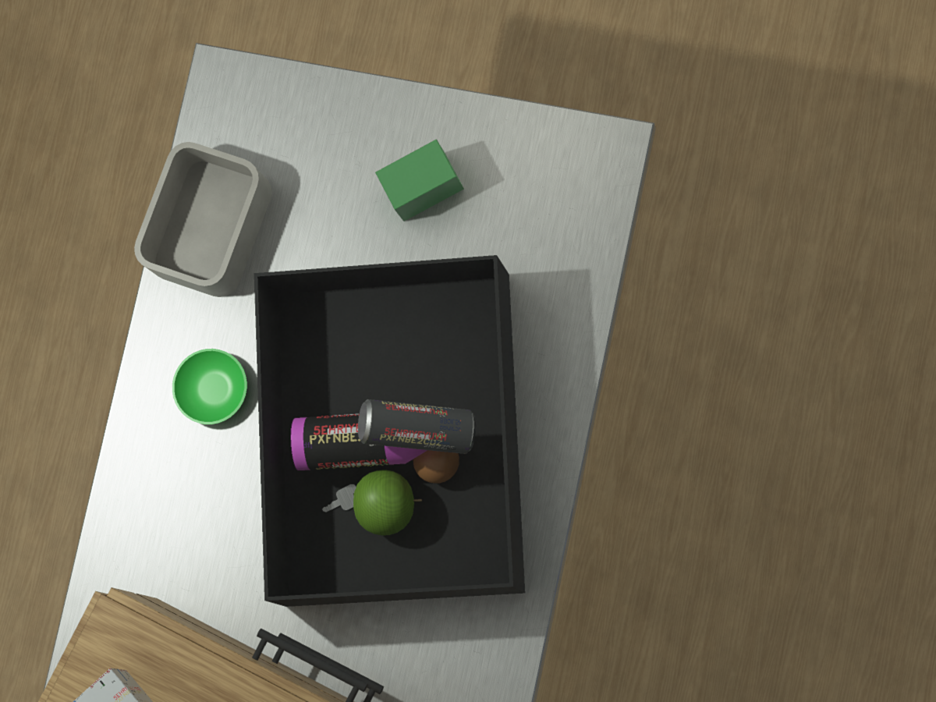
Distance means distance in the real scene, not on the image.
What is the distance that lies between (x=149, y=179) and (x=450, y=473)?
1.276 meters

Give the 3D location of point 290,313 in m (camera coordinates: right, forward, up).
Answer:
(-0.225, 3.117, 0.048)

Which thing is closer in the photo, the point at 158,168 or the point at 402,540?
the point at 402,540

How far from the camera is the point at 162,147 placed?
4107 millimetres

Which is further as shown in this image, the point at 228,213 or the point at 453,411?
the point at 228,213

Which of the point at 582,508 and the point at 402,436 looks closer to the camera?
the point at 402,436

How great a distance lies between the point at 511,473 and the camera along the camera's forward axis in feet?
9.721

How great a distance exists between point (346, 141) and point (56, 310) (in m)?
1.097

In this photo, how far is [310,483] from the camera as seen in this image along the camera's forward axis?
10.098ft

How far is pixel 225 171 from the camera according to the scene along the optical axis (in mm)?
3160

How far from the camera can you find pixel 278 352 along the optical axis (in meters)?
3.103

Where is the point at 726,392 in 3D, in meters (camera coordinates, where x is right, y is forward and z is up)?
(0.411, 3.909, -0.066)

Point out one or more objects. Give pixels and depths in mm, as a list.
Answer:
- ball (436, 466): 3004 mm
- bowl (209, 386): 3115 mm

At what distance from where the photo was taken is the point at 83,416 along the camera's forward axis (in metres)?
4.051

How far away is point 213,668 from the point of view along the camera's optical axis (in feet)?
9.295

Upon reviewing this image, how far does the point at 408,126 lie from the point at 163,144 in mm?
1063

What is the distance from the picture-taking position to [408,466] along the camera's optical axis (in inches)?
120.63

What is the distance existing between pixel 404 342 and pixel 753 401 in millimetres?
974
